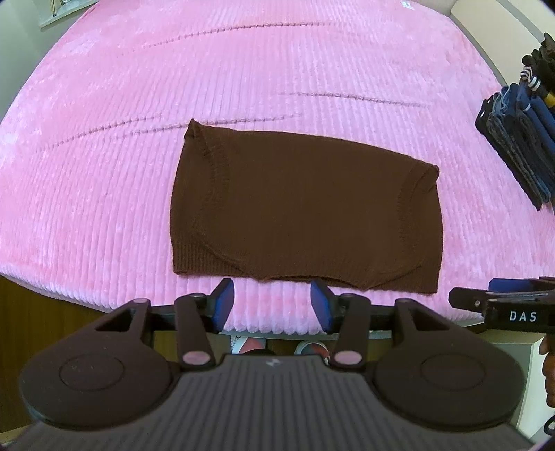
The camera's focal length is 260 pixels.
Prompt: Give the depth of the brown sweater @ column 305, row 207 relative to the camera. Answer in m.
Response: About 0.391 m

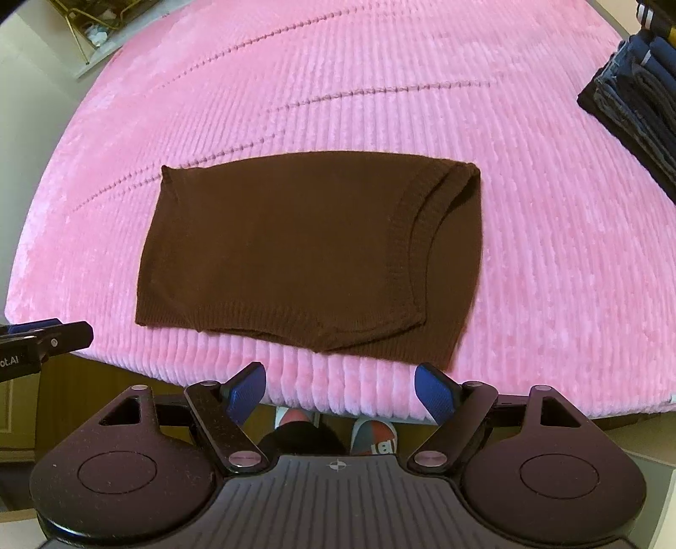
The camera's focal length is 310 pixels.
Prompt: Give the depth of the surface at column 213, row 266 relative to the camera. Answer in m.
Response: About 0.379 m

